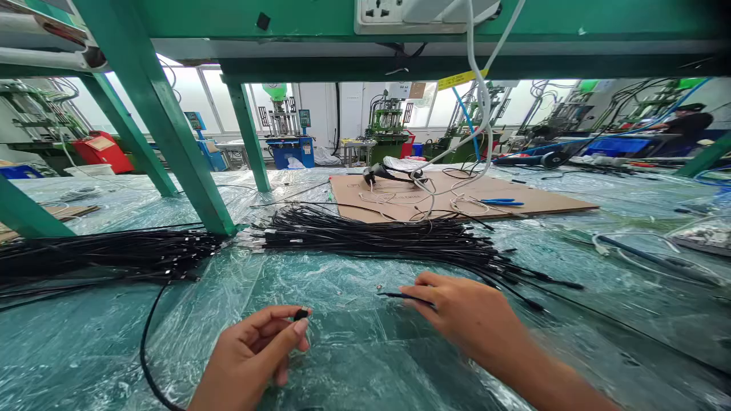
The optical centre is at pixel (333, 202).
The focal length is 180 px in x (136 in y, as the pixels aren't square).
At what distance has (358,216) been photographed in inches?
20.37

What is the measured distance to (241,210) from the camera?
585mm

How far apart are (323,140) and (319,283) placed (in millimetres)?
4633

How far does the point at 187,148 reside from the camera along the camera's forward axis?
0.989 feet

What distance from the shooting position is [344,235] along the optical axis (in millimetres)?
415

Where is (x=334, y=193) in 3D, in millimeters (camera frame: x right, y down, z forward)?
(4, -48, 711)

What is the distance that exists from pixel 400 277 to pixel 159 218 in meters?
0.72

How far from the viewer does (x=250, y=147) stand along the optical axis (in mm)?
618

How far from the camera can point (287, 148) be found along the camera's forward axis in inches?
138.87

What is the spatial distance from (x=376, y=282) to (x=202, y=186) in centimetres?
39.7

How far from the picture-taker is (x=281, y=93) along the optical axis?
8.432ft

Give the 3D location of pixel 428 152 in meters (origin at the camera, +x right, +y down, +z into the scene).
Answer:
(2.526, -1.753, 4.735)

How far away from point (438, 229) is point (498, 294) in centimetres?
27.3

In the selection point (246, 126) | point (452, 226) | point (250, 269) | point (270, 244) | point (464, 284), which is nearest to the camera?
point (464, 284)

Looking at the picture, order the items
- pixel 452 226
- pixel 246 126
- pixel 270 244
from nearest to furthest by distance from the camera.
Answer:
pixel 270 244
pixel 452 226
pixel 246 126

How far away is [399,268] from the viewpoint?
0.34 metres

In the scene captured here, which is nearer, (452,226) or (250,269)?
(250,269)

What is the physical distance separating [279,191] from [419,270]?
0.61 metres

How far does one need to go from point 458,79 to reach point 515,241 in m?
0.48

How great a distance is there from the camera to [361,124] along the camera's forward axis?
390.1 cm

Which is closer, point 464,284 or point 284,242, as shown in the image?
point 464,284

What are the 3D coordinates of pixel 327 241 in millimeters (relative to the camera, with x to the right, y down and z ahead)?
(-14, 119, 403)
